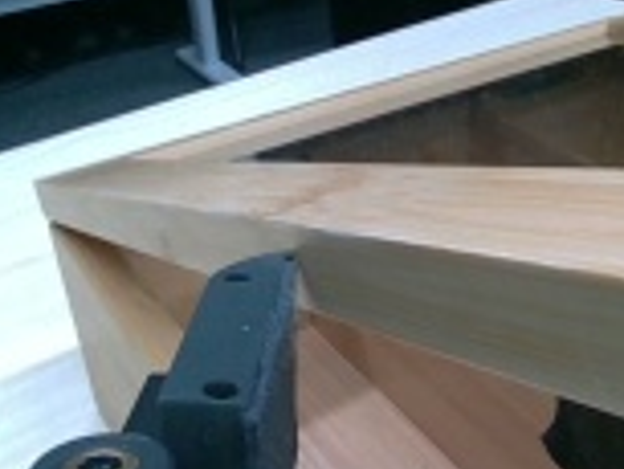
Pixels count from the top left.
I'd like the distance from the camera to the surface at (71,340).
[A] 33.8cm [B] 16.6cm
-> A
Is the surface at (104,55) more in the foreground than the surface at (246,287)?
[A] Yes [B] No
-> B
Could you work out the distance between the surface at (104,55) and the surface at (401,373)?
[A] 236.4cm [B] 122.9cm
-> A
Depth reading at the surface at (365,360)?
[A] 47.4cm [B] 74.1cm [C] 115.6cm [D] 30.4cm
-> D
